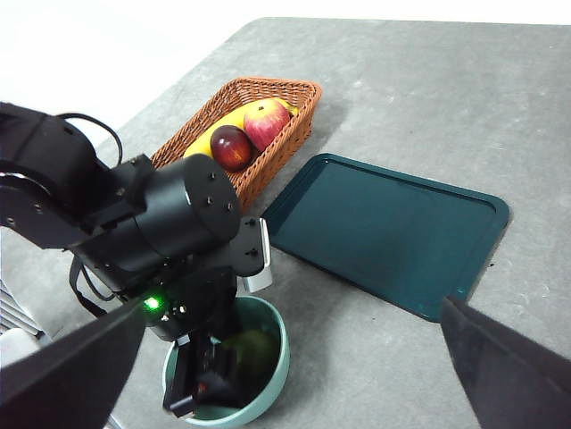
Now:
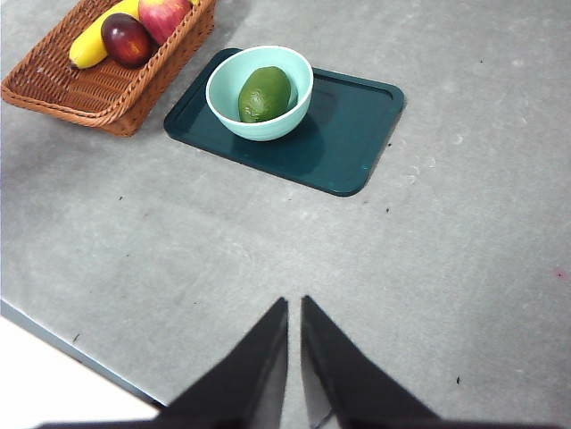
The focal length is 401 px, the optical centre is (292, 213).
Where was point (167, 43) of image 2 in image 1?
[265, 153]
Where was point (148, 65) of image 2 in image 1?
[246, 174]
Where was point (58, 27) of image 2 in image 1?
[176, 135]
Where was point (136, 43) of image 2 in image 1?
[238, 151]
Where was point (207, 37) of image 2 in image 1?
[304, 142]
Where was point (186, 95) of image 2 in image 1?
[278, 198]
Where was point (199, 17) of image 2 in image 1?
[296, 127]
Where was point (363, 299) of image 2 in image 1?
out of view
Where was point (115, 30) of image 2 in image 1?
[222, 140]
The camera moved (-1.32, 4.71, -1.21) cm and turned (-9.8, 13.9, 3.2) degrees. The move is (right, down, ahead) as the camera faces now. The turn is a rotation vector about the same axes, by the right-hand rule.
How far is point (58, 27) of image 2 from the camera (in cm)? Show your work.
Match in image 1: (176, 135)
Lens distortion: small
Without the rotation = (176, 135) rotated by (9.8, -13.9, -3.2) degrees = (43, 58)
Shift in y = 58 - 27 = 31 px
Pixels from centre = 58 - 213 = -155 px
Depth = (focal length * move down - pixels from centre * move ahead) / shift = (401 * 4.71 - (-155) * (-1.21)) / 31 = (1888.71 - 187.55) / 31 = 1701.16 / 31 = 54.9 cm
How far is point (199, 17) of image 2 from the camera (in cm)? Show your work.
Match in image 1: (296, 127)
Lens distortion: small
Without the rotation = (296, 127) rotated by (9.8, -13.9, -3.2) degrees = (187, 50)
Shift in y = 50 - 17 = 33 px
Pixels from centre = 50 - 213 = -163 px
Depth = (focal length * move down - pixels from centre * move ahead) / shift = (401 * 4.71 - (-163) * (-1.21)) / 33 = (1888.71 - 197.23) / 33 = 1691.48 / 33 = 51.3 cm
